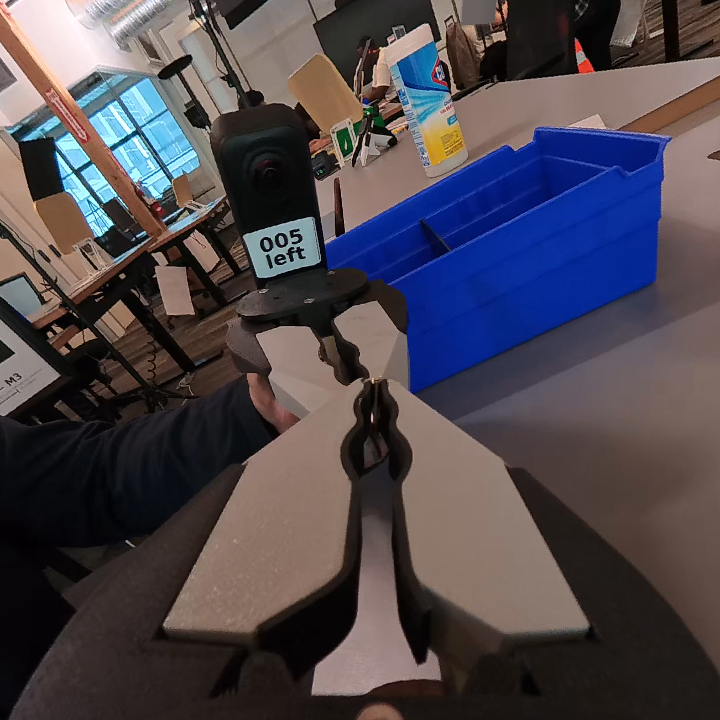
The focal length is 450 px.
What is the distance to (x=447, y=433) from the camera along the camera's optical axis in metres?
0.105

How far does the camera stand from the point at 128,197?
5.013 meters

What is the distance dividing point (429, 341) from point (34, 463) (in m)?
0.368

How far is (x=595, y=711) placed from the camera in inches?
1.88

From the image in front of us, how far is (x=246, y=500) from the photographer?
0.276 feet

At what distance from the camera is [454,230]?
0.513 metres

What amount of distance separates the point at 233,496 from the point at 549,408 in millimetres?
263

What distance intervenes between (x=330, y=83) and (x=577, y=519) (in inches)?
75.34

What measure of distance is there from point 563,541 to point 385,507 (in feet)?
0.758

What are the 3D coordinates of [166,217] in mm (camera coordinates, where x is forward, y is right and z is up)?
(5383, -2128, 1501)

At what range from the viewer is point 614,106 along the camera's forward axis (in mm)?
720

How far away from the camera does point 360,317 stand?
0.727ft

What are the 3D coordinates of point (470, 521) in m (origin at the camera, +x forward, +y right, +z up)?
(0.078, 0.021, -0.030)

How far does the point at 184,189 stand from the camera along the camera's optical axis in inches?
172.51

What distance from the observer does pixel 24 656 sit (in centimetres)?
31.3

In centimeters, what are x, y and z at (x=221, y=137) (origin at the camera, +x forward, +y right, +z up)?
(22.0, -6.1, 9.5)
